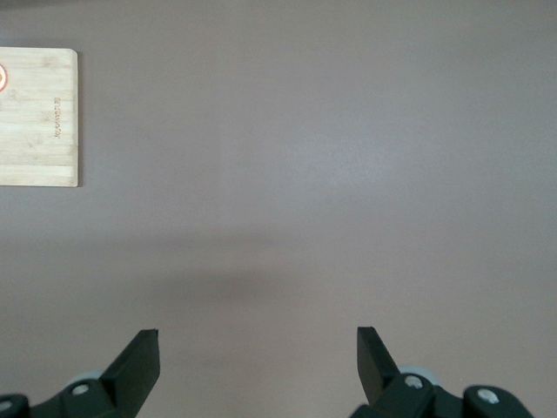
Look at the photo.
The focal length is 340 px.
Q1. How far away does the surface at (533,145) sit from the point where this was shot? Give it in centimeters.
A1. 57.7 centimeters

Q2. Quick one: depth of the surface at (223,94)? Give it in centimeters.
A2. 58.3 centimeters

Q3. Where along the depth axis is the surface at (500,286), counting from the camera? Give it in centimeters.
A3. 59.2 centimeters

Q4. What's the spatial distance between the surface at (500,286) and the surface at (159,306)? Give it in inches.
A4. 24.0 inches

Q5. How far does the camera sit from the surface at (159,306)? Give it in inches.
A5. 23.8 inches

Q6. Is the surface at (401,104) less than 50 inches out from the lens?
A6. Yep

